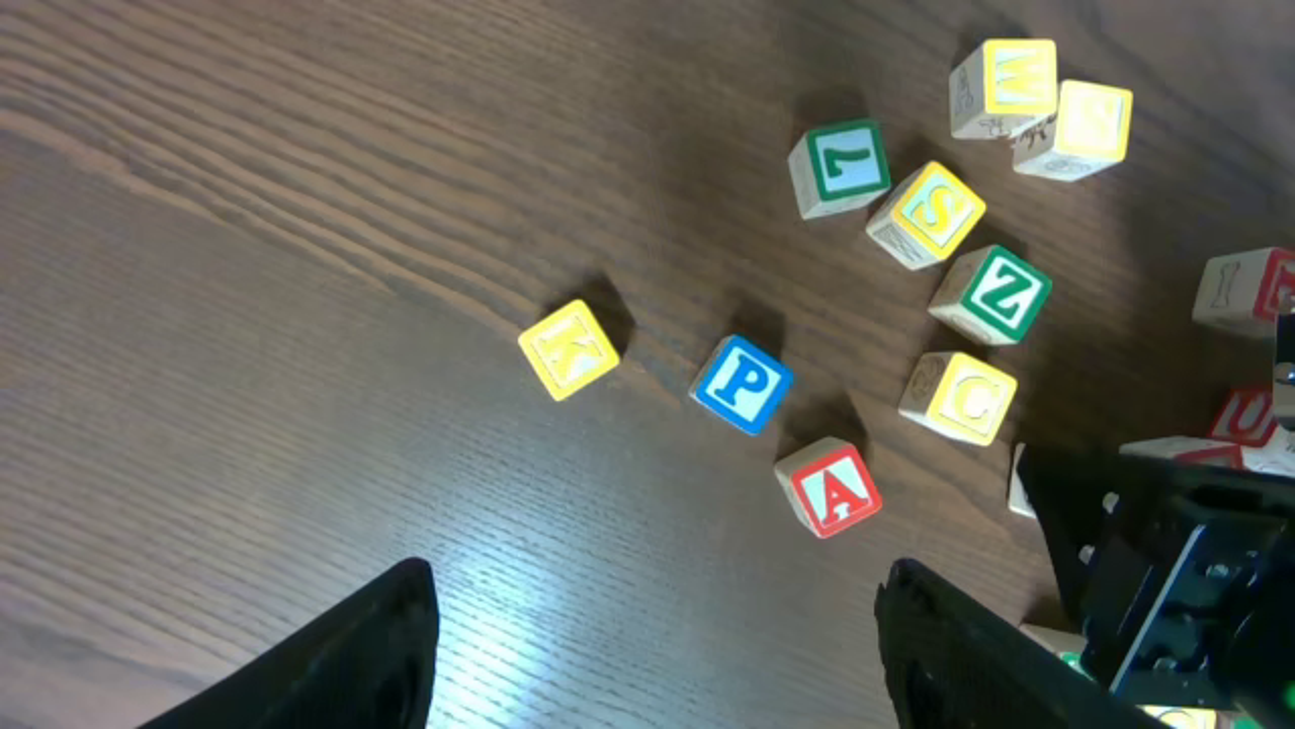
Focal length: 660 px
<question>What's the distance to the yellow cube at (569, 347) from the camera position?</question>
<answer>Roughly 0.259 m.</answer>
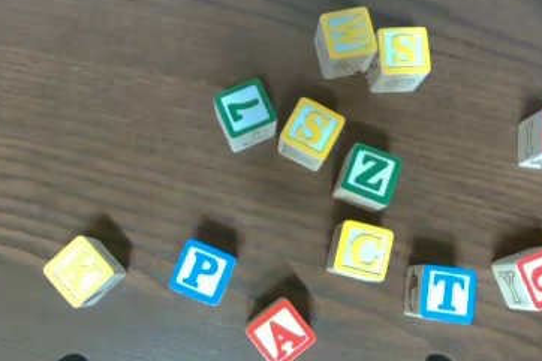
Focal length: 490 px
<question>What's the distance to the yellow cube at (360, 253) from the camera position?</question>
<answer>Roughly 0.278 m.</answer>
